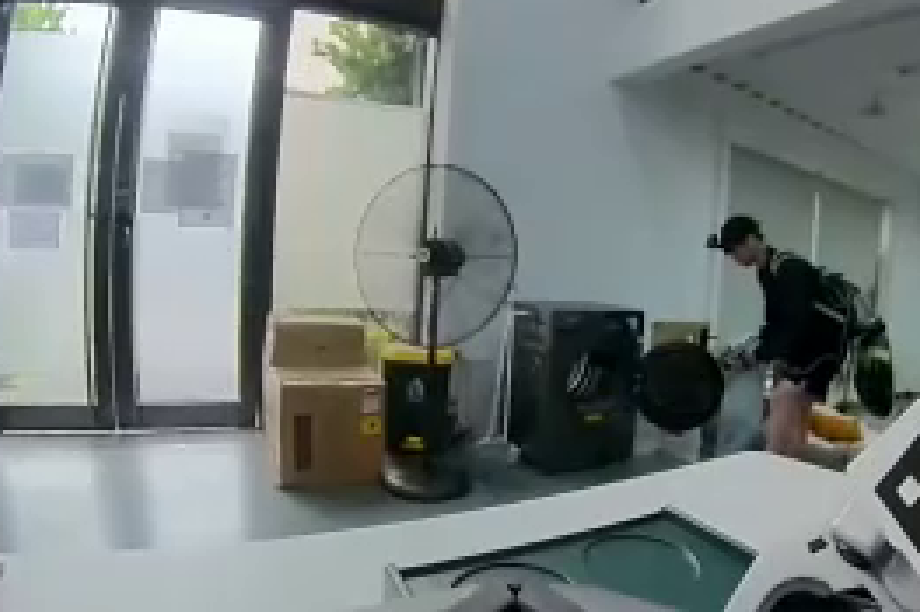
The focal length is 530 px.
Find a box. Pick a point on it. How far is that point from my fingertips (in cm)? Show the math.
Where the fingertips would meet: pixel (543, 567), depth: about 11.0 cm
Box: pixel (323, 417), depth: about 226.8 cm
Forward = object depth - fingertip depth = 226.8 - 11.0 = 215.8 cm
Right of the fingertips: about -82.9 cm
Down from the fingertips: about 36.1 cm
Distance = sqrt(forward^2 + right^2 + down^2) = sqrt(215.8^2 + (-82.9)^2 + 36.1^2) = 234.0 cm
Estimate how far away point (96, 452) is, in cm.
226.5
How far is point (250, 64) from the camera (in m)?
2.63
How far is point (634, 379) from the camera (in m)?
2.92
